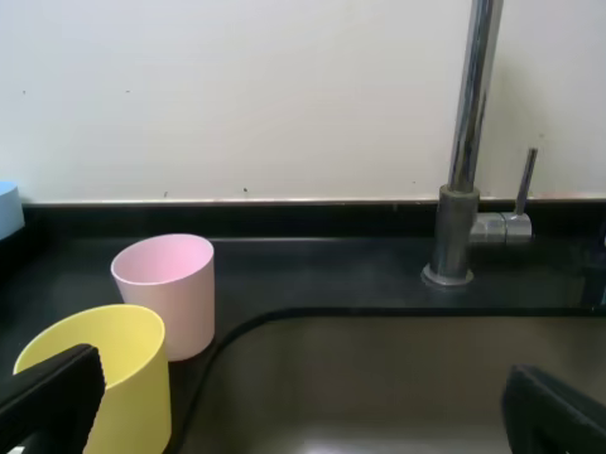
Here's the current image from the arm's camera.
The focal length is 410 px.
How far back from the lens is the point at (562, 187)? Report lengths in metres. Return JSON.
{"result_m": 0.485}

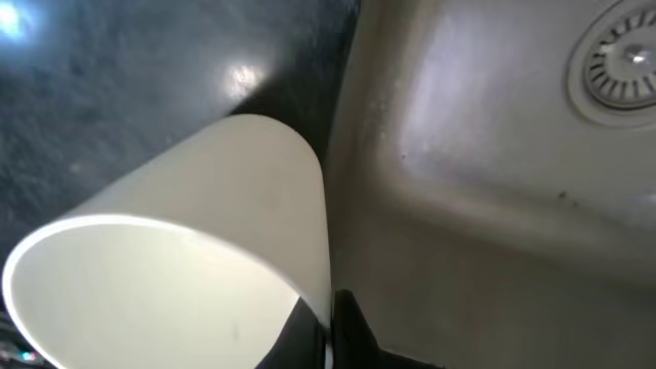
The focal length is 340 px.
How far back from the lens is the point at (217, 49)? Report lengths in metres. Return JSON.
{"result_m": 0.127}

